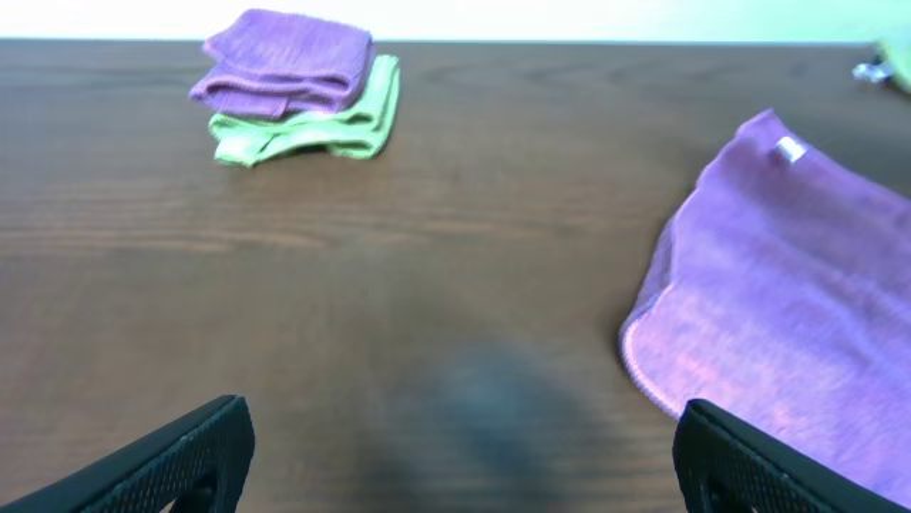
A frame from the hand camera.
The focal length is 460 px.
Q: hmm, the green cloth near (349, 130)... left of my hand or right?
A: Left for the green cloth near (349, 130).
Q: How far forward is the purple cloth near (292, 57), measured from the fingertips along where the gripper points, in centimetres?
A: Close to 33.5 cm.
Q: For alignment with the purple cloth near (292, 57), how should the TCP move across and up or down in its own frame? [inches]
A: It's 5.3 in to the left and 2.1 in up.
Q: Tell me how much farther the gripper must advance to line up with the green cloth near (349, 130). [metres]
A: About 0.309 m.
